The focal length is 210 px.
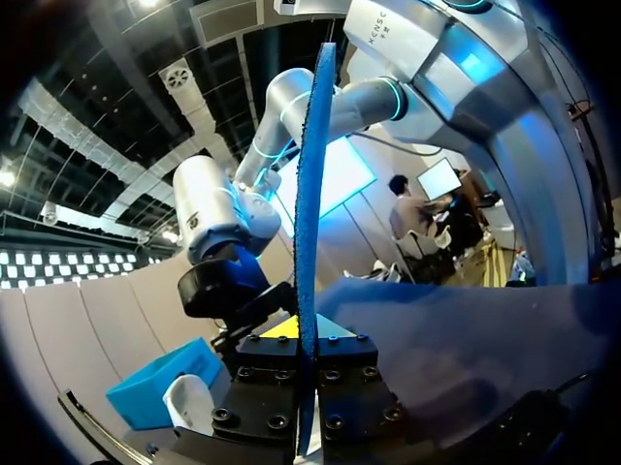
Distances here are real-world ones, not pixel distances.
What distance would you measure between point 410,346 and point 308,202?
0.956 feet

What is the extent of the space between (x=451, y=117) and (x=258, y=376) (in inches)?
19.91

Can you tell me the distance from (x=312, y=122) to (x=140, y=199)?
6.13m

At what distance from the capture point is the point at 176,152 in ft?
12.43

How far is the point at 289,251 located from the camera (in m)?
2.32

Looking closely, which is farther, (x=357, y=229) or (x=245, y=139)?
(x=245, y=139)

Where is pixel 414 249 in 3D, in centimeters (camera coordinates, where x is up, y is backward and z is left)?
(-11.7, -179.0, -101.8)

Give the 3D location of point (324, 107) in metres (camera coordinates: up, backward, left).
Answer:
(0.050, -0.067, -0.006)

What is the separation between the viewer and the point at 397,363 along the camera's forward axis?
0.23m

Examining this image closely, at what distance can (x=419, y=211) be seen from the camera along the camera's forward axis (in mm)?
1796

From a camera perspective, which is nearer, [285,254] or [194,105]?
[285,254]

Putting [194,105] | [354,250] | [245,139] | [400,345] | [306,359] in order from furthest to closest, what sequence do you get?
[245,139]
[194,105]
[354,250]
[400,345]
[306,359]

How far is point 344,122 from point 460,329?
1.354ft

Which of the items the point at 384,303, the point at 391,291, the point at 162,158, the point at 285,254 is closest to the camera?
the point at 384,303

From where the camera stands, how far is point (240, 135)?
15.223ft

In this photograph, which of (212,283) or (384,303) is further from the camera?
(384,303)

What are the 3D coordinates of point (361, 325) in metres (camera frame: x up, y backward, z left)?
(-0.198, -0.422, -0.118)

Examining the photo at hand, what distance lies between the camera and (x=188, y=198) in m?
0.25

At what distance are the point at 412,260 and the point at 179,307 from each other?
2845mm

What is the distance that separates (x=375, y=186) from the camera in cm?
185.1

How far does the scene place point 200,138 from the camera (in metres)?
3.89

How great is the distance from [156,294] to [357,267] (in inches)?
96.80

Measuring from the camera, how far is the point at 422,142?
443 mm
